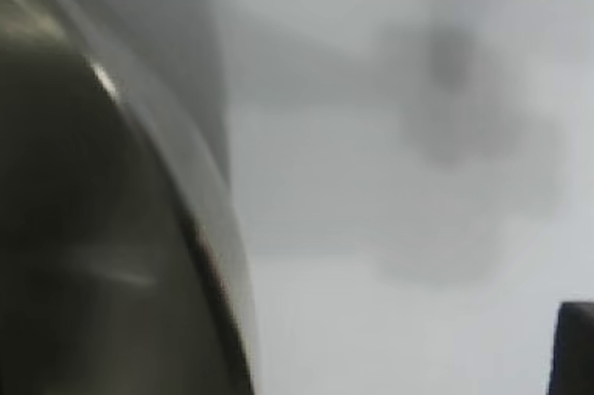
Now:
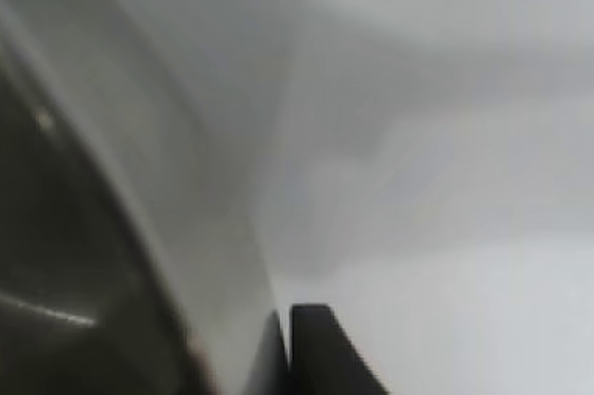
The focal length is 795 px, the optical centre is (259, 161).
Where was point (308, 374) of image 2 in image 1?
on the gripper
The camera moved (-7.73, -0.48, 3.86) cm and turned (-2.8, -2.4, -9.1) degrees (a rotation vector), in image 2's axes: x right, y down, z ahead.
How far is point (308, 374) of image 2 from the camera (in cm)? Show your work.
Match in image 1: it moves with the camera, so can't triangulate
Depth by eye ≈ 9.6 cm
